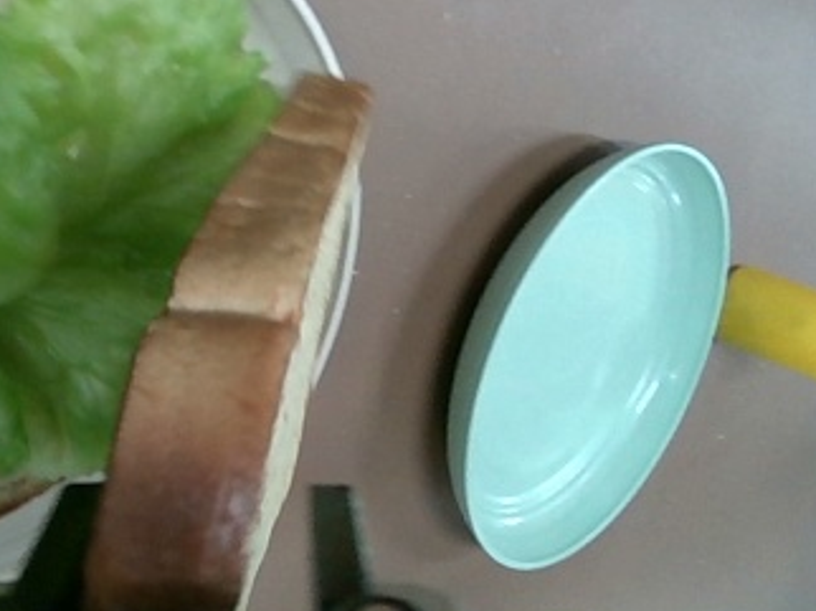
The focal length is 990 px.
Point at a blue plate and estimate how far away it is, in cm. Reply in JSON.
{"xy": [601, 302], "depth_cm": 46.0}
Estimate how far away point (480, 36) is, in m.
0.353
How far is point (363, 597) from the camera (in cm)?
12.2
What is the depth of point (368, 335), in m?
0.357
